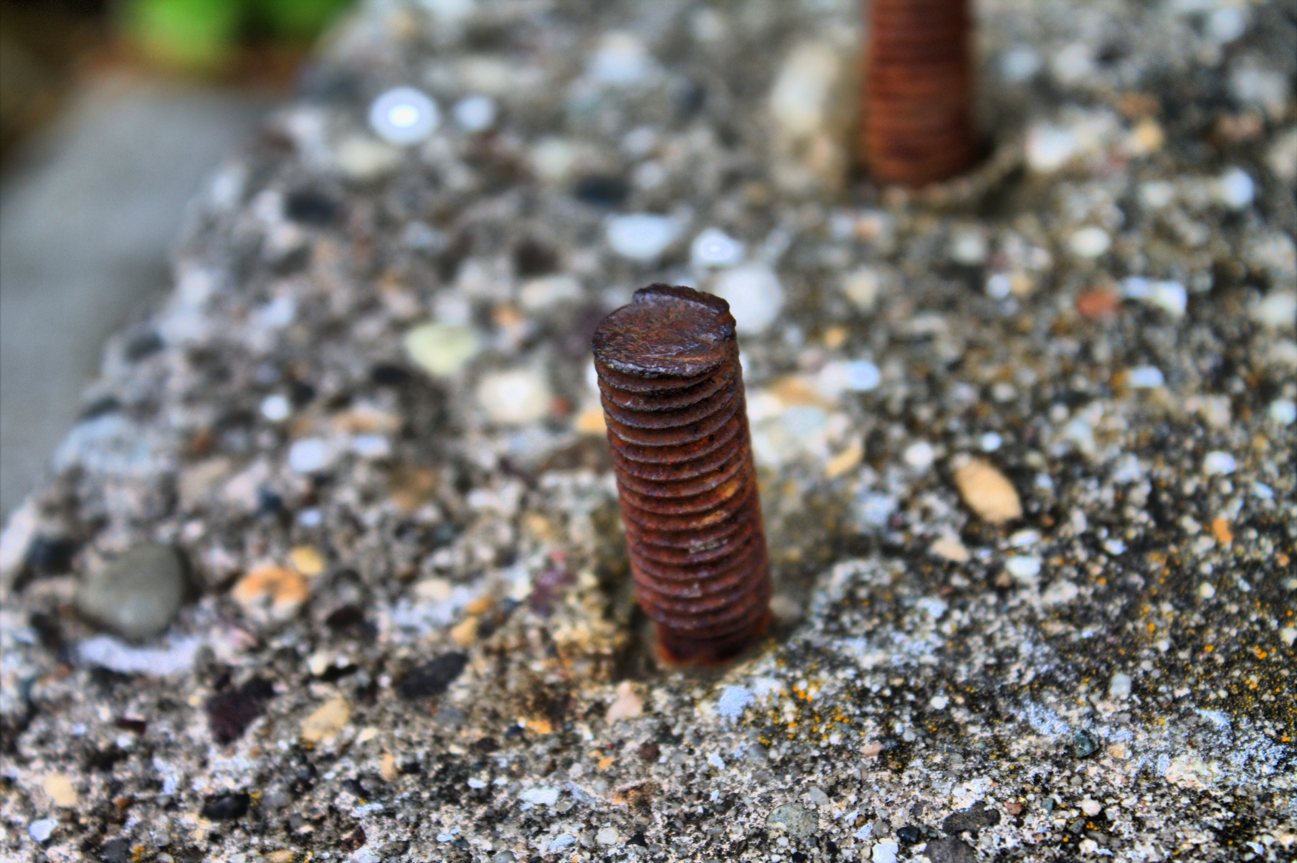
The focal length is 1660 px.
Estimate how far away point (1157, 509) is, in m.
0.167
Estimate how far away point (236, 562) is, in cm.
17.8
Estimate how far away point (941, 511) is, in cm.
17.2
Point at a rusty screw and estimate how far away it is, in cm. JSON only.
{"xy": [685, 472], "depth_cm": 14.6}
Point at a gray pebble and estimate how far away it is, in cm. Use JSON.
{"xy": [135, 592], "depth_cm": 17.5}
